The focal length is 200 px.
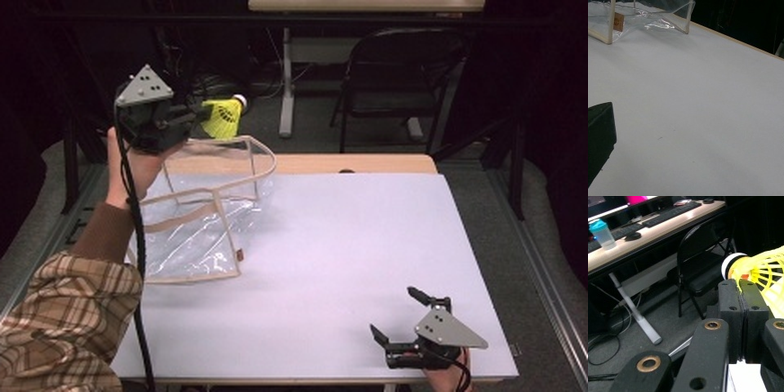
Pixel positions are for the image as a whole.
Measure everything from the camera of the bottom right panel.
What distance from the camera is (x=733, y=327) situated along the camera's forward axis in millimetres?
83

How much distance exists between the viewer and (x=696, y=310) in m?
1.681

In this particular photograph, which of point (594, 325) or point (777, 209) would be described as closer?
point (777, 209)

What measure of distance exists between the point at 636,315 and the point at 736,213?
114.7cm

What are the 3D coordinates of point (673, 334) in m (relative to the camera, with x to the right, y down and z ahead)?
(-0.094, 0.317, 1.549)

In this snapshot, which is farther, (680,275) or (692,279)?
(692,279)

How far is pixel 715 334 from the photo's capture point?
0.230 ft

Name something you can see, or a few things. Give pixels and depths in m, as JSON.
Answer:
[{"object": "desk", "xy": [644, 232], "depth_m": 1.292}, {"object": "folding chair", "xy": [706, 264], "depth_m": 1.361}]

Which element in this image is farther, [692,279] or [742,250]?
[742,250]

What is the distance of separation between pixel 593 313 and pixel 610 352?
0.341m

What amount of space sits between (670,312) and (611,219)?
88.0 centimetres

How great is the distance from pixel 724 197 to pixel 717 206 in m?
0.069

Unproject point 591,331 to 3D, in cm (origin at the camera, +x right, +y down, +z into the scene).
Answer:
(-72.5, 29.2, 166.9)

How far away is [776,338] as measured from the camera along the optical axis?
6.3 cm

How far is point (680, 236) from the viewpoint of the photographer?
3.610 feet

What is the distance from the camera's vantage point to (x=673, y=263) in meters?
1.782

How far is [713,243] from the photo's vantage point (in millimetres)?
1172

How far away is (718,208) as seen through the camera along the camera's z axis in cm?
127.6
